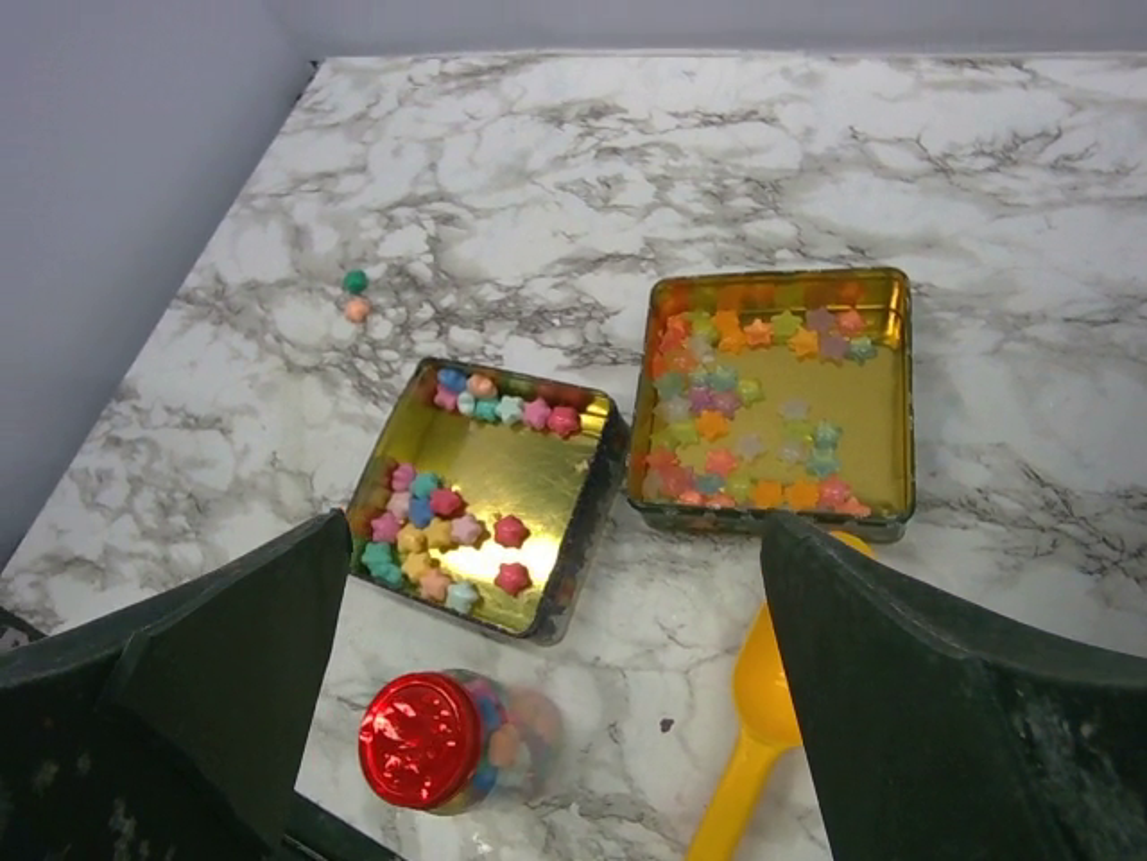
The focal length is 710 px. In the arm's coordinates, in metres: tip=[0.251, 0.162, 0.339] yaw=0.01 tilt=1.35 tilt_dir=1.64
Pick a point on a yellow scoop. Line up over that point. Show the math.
Yellow scoop: at (762, 700)
Going straight down, the gripper lands at: (726, 692)
Offset right in the image ≈ 0.019 m
Offset up in the image ≈ -0.005 m
Image right, in the arm's axes = (cos(yaw), sin(yaw)) = (cos(0.01), sin(0.01)) = (1.000, 0.010)
Image up, in the arm's axes = (-sin(yaw), cos(yaw)) = (-0.010, 1.000)
Move = offset right × image right + offset up × image up = 0.019 × (1.000, 0.010) + (-0.005) × (-0.010, 1.000) = (0.019, -0.005) m
New position = tip + move = (0.251, 0.162) + (0.019, -0.005) = (0.270, 0.157) m
Length of the move = √(0.019² + (-0.005)²) = 0.01965 m
Lined up before moving (within 0.02 m)? 0.01965 < 0.02, so yes
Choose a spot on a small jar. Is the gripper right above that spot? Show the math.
Small jar: at (452, 739)
Going straight down, the gripper lands at: (726, 692)
Offset right in the image ≈ -0.123 m
Offset up in the image ≈ -0.026 m
Image right, in the arm's axes = (cos(yaw), sin(yaw)) = (cos(0.01), sin(0.01)) = (1.000, 0.010)
Image up, in the arm's axes = (-sin(yaw), cos(yaw)) = (-0.010, 1.000)
Move = offset right × image right + offset up × image up = -0.123 × (1.000, 0.010) + (-0.026) × (-0.010, 1.000) = (-0.123, -0.027) m
New position = tip + move = (0.251, 0.162) + (-0.123, -0.027) = (0.128, 0.135) m
Length of the move = √((-0.123)² + (-0.027)²) = 0.126 m
Lined up (within 0.02 m)? 0.126 ≥ 0.02, so no
